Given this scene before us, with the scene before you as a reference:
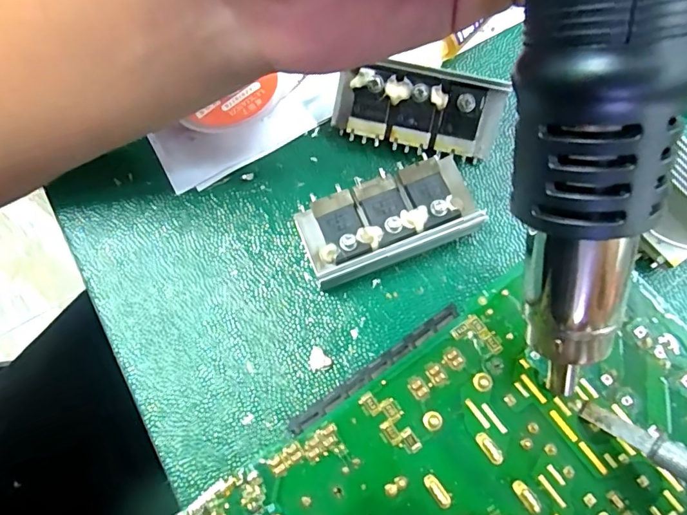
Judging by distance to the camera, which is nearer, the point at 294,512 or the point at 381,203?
the point at 294,512

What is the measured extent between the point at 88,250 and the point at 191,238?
4.2cm

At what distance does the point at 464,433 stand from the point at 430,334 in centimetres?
3.1

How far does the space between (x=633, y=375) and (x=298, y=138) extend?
0.16 m

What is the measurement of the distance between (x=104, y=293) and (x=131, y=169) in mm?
56

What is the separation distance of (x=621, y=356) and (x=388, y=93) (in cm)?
12.9

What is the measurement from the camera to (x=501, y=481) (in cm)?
13.8

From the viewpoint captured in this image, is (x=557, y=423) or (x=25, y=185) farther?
(x=25, y=185)

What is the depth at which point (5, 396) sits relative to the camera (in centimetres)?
38.3

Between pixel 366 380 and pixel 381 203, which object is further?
pixel 381 203

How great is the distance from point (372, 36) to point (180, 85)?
2.38 inches

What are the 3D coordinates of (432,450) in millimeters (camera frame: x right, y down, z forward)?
(26, 57, 141)

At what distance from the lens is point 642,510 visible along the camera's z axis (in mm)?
134

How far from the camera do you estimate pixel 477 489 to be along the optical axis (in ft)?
0.45

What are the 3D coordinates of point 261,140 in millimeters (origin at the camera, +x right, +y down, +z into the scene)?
(-36, -52, 210)

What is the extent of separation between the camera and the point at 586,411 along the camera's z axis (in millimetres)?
143

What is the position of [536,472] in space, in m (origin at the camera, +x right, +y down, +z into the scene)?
(0.056, 0.063, 0.138)

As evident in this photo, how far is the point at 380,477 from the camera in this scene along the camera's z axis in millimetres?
138

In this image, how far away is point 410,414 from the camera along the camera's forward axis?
0.475 feet

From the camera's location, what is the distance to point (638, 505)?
135 mm

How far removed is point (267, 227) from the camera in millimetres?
200
